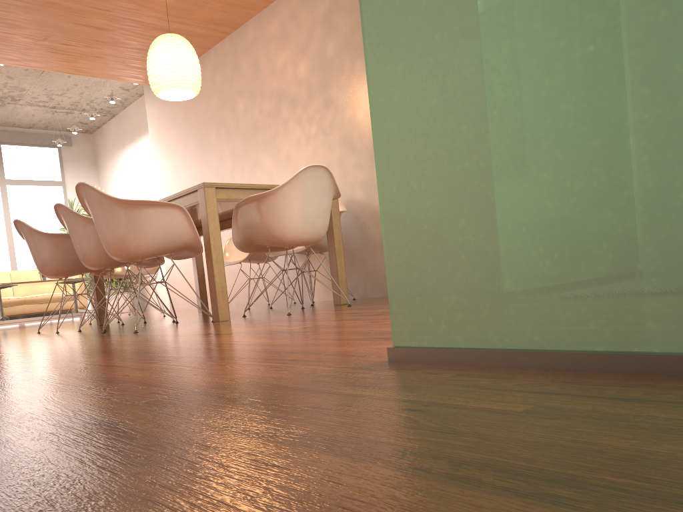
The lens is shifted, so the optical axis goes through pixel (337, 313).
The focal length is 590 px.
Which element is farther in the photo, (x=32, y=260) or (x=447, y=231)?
(x=32, y=260)

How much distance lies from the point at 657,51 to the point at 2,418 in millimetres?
1113

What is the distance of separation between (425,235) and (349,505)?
71cm

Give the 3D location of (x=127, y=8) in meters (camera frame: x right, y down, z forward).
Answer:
(-1.88, -2.74, 5.28)

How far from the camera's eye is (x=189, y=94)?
4.84m

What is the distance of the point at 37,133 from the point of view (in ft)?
34.4

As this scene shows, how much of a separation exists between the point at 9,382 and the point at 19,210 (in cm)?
1015

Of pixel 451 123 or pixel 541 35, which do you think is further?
pixel 451 123

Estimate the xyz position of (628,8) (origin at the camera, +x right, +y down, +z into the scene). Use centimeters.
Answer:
(38, -40, 77)

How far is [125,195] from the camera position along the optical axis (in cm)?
1026

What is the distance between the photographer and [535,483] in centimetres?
45

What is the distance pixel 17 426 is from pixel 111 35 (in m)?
5.95

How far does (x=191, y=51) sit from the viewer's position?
456cm

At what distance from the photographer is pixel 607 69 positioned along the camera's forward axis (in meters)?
0.80

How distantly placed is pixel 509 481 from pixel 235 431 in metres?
0.36

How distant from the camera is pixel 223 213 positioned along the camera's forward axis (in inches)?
182

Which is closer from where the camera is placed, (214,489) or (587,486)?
(587,486)

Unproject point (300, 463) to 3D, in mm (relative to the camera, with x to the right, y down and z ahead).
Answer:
(-35, 143, 559)

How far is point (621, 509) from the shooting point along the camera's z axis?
387mm

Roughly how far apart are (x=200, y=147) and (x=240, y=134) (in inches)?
33.7

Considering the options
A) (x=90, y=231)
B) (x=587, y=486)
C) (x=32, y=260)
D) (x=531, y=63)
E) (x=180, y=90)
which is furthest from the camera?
(x=32, y=260)

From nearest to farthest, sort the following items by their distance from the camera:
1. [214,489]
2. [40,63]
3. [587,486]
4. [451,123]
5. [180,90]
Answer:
1. [587,486]
2. [214,489]
3. [451,123]
4. [180,90]
5. [40,63]

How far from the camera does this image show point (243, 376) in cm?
117
